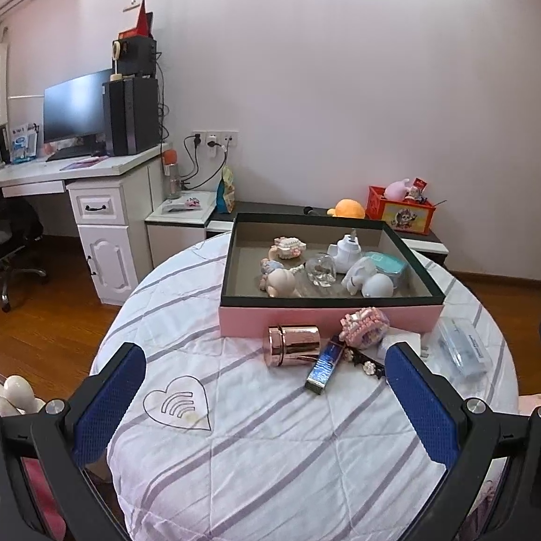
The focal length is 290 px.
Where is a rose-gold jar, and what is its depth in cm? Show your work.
Pixel: (294, 345)
Endpoints: (291, 325), (292, 365)
Size in pixels = √((292 - 291)² + (365 - 325)²) = 40 px
Actual size ≈ 4.2 cm
Depth = focal length · actual size / size in pixels = 290 · 4.2 / 40 = 30.4 cm
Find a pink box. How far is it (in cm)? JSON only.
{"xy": [247, 311], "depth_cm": 31.0}
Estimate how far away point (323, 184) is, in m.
1.500
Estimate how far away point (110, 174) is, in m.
1.002
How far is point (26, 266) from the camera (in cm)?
147.6
